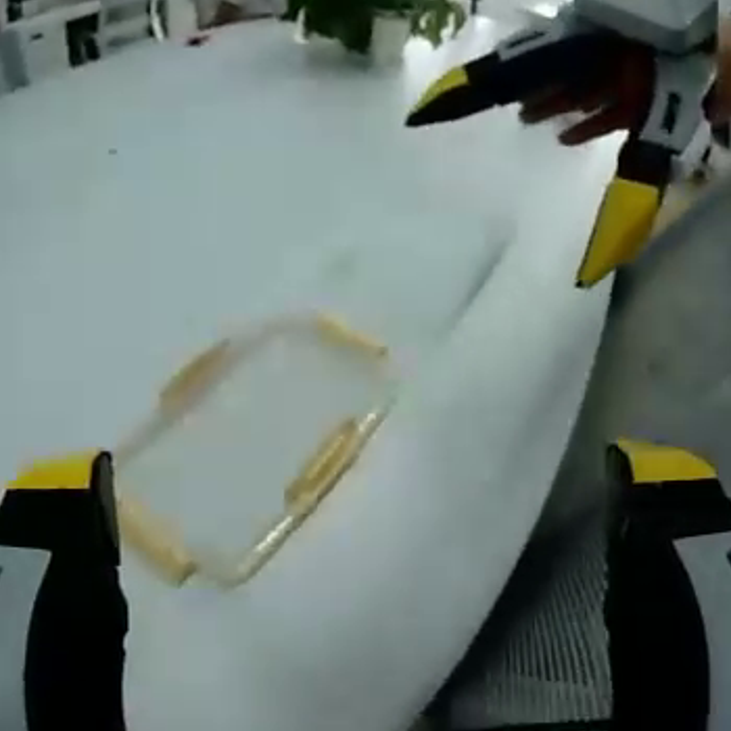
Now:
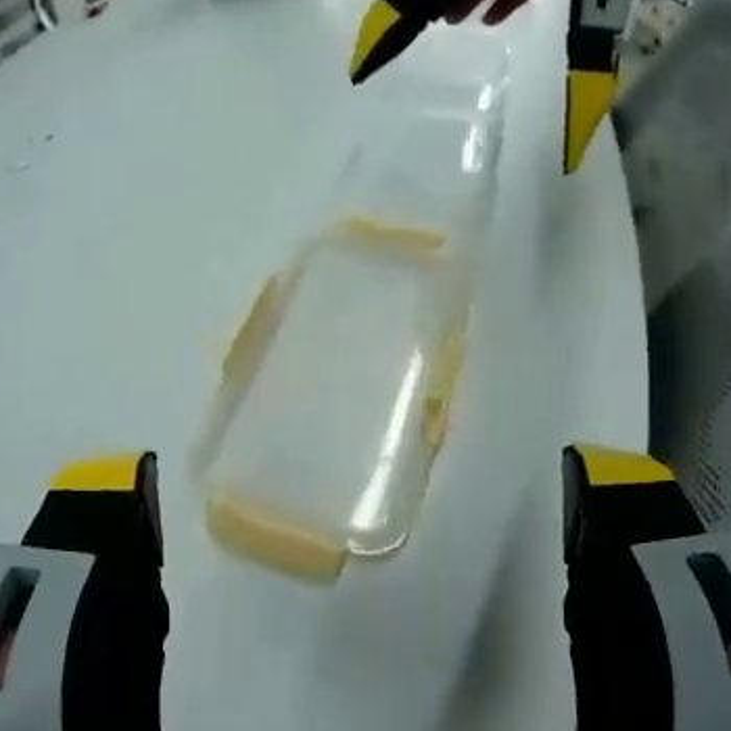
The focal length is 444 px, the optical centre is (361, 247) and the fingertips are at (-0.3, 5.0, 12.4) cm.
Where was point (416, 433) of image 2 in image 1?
[291, 501]
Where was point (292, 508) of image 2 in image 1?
[169, 524]
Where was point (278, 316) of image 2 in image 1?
[221, 374]
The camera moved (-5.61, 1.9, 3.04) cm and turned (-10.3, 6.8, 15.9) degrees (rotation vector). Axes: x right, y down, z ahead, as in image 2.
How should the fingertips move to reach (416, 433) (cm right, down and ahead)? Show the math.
Same point in image 1: (291, 501)
Lens distortion: large, but it mostly cancels out here
Corrected for the turn = (291, 501) rotated by (10.3, -6.8, -15.9) degrees = (302, 423)
Shift in x = 302 - 416 = -114 px
Pixels from centre = 302 - 361 = -59 px
Depth = (focal length × move right - pixels from centre × move ahead) / shift = (444 × (-5.61) - (-59) × 3.04) / (-114) = (-2490.84 - (-179.36)) / (-114) = -2311.48 / (-114) = 20.3 cm
Right of the camera ≈ 2.7 cm
Down from the camera ≈ 9.1 cm
Offset = (right, down, depth) - fingertips = (2.7, 9.1, 20.3) - (-0.3, 5.0, 12.4) = (3.0, 4.1, 7.9) cm
Between the fingers? no
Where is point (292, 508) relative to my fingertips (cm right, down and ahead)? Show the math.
Same point in image 1: (169, 524)
Lens distortion: too large to triangulate
Depth by eye ≈ 17.5 cm
Right of the camera ≈ -3.2 cm
Down from the camera ≈ 11.9 cm
Offset = (right, down, depth) - fingertips = (-3.2, 11.9, 17.5) - (-0.3, 5.0, 12.4) = (-2.9, 6.9, 5.1) cm
Between the fingers? no
